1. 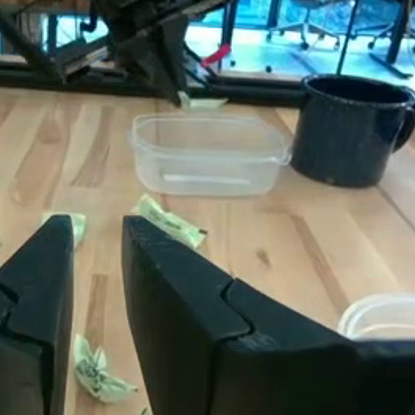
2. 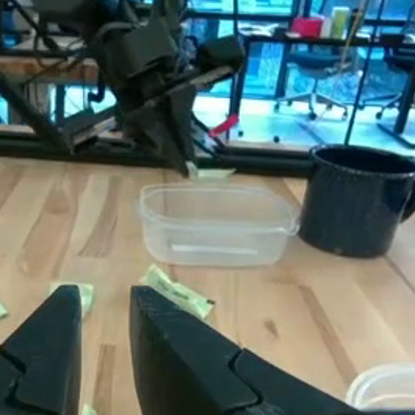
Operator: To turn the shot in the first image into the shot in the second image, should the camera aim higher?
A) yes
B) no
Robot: A) yes
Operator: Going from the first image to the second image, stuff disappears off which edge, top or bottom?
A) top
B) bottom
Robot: B) bottom
